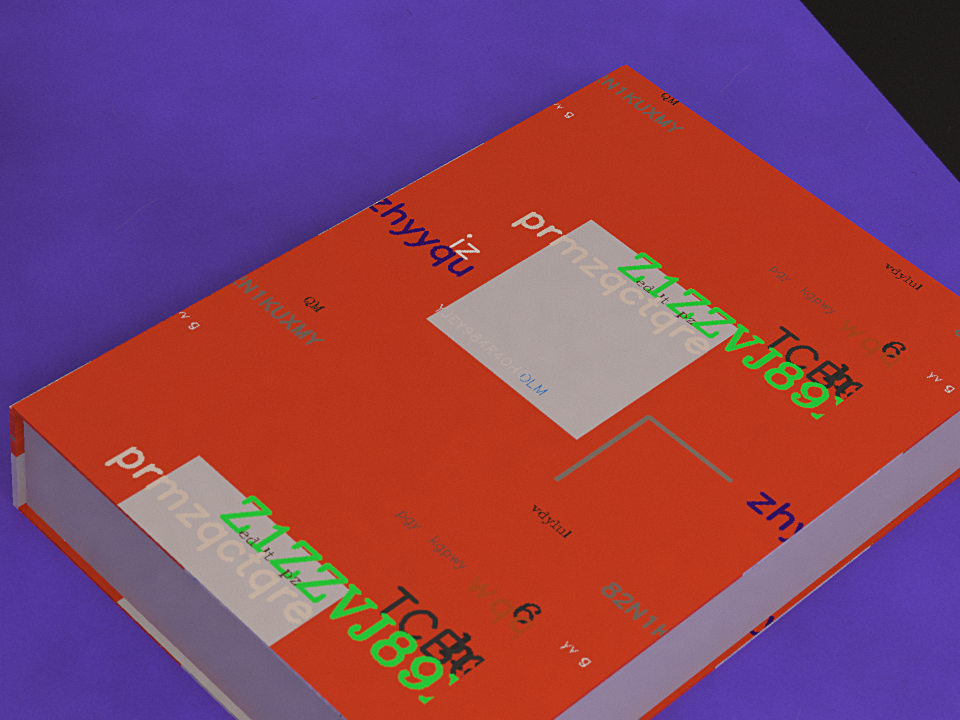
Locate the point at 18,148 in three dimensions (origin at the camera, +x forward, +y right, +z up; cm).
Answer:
(63.2, -12.2, 5.6)

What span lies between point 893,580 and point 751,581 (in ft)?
0.17

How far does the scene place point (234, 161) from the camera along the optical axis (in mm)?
638

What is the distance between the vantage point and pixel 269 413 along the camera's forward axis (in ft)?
1.73

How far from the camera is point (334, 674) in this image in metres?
0.48

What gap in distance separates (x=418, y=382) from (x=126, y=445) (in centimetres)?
6.8

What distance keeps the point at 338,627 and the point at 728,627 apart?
94 mm

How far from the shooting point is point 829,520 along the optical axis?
1.761 ft

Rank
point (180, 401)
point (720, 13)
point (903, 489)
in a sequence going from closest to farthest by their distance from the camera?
point (180, 401)
point (903, 489)
point (720, 13)

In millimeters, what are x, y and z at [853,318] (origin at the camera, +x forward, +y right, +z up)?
(571, 90, 10)

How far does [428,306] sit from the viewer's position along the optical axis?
558mm

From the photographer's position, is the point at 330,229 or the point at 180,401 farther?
the point at 330,229

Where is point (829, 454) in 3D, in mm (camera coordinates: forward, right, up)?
(538, 79, -21)

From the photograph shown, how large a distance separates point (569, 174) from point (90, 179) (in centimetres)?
12.8

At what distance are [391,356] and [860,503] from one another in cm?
11.3

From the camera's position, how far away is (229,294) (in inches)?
21.78

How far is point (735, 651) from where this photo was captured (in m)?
0.54

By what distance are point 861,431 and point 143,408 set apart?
16.3 cm

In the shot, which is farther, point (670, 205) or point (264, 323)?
point (670, 205)

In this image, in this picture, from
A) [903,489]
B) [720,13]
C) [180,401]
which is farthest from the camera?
[720,13]

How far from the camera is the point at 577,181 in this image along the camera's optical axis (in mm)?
595

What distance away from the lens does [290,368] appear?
538 millimetres

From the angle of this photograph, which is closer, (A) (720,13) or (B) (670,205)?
(B) (670,205)
